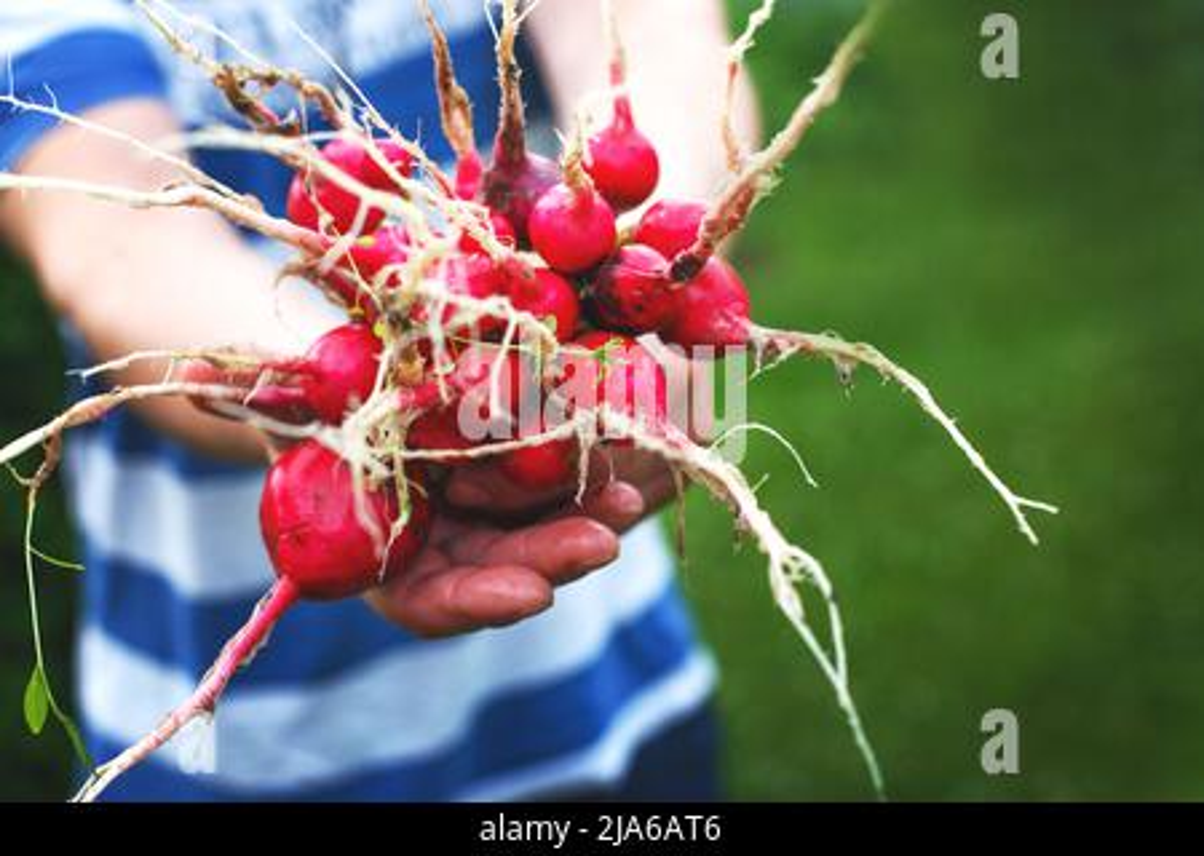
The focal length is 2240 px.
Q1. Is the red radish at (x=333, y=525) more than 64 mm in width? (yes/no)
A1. No

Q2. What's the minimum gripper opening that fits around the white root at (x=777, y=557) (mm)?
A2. 7

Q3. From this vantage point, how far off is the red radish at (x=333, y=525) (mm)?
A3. 518

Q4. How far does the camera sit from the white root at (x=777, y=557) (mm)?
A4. 489

